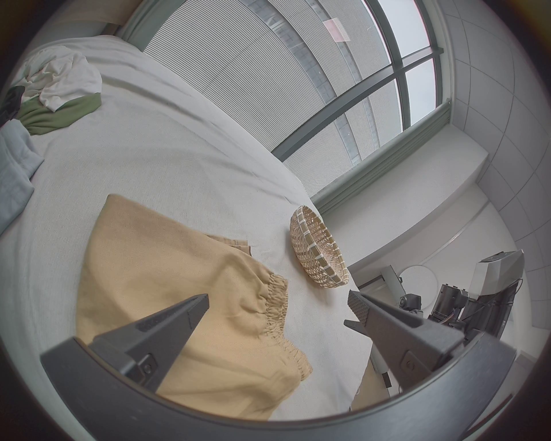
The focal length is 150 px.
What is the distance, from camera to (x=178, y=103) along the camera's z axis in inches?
13.91

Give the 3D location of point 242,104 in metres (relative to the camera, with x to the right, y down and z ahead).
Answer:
(-0.239, -0.865, 0.918)

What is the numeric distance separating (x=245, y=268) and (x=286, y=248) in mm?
210

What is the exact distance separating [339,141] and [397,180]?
3.219 feet

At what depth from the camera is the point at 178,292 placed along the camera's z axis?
10.7cm

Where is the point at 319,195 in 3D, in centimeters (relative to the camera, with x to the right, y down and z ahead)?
(53.0, -30.2, 169.8)

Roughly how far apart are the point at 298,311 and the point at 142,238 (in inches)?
11.34

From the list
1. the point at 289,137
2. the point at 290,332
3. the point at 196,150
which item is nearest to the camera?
the point at 290,332

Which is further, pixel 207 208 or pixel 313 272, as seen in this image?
pixel 313 272

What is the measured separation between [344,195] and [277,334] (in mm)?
1840

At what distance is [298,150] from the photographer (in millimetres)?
1270

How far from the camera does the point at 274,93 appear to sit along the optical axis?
0.917 meters

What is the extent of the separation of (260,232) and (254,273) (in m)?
0.148

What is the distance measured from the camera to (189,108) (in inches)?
15.61

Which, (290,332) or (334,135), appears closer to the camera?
(290,332)

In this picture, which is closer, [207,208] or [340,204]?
[207,208]

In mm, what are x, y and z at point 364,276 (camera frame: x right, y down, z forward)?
(1306, 822, 1887)

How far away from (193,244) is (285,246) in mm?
270

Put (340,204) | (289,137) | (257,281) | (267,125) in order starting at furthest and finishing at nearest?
1. (340,204)
2. (289,137)
3. (267,125)
4. (257,281)

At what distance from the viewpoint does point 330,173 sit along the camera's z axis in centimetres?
156.4

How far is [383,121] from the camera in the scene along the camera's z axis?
1.142 metres

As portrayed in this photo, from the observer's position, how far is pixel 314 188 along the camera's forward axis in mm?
1687

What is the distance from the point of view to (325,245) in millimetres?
563
